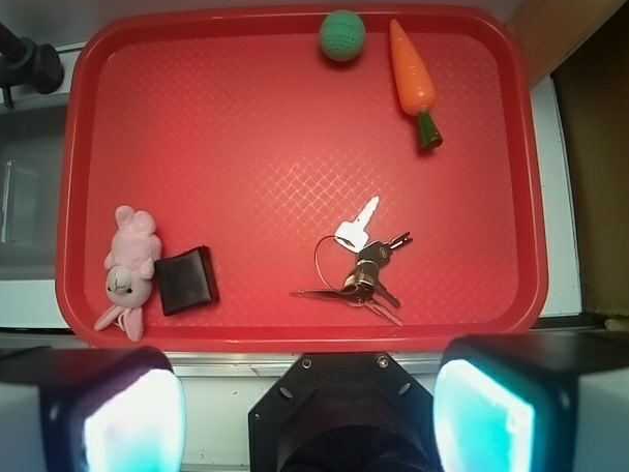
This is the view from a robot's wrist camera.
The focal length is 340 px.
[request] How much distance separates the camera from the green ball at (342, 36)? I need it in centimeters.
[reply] 29.5 centimeters
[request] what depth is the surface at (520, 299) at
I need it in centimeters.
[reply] 29.3 centimeters
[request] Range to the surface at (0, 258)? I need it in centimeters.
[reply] 29.2 centimeters
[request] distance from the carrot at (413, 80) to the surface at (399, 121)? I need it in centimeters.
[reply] 3.6 centimeters
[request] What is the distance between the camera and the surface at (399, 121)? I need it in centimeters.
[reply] 31.3 centimeters
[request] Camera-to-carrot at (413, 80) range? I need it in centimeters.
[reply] 29.7 centimeters
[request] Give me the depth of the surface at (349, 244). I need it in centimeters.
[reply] 29.6 centimeters
